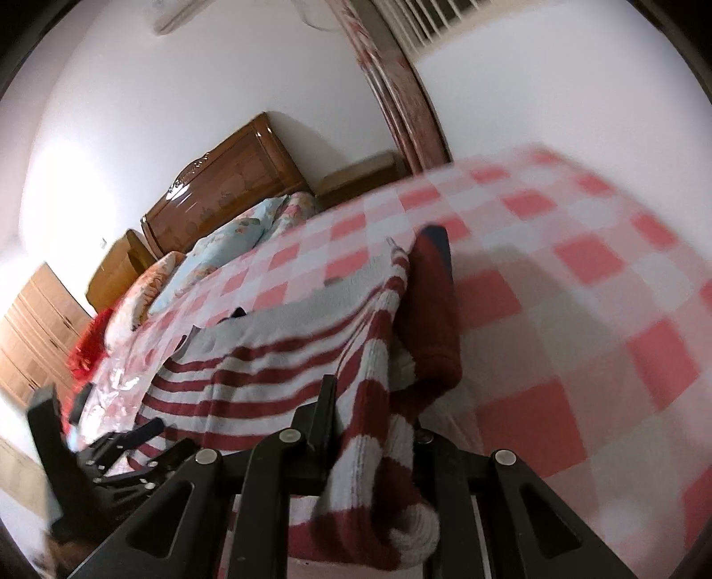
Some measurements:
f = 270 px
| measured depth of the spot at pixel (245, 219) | 126.1 centimeters |
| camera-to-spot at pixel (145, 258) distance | 203.9 centimeters |
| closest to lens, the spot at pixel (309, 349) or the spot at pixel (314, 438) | the spot at pixel (314, 438) |
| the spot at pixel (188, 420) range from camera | 22.0 centimeters |
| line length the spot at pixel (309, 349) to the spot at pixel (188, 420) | 15.3 centimeters |
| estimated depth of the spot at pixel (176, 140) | 140.6 centimeters |
